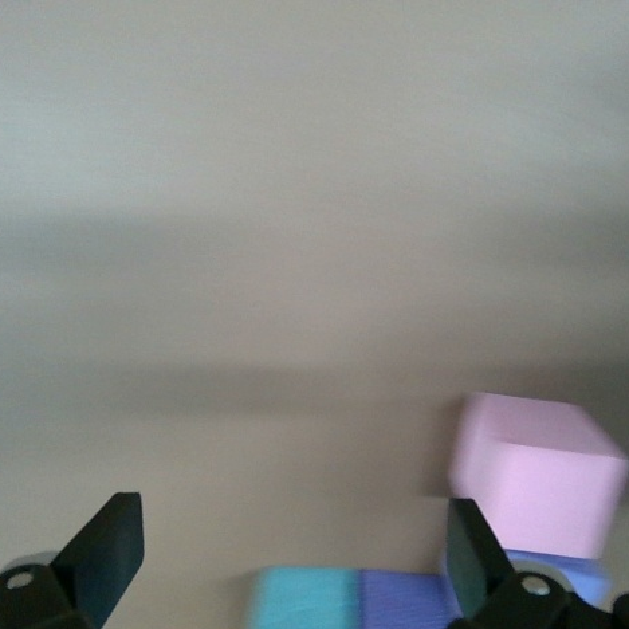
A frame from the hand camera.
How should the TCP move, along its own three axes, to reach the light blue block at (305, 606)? Left: 5 mm; down: 124 mm; forward: 145 mm
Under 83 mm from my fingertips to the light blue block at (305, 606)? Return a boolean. False
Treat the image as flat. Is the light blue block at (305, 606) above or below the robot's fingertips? Below
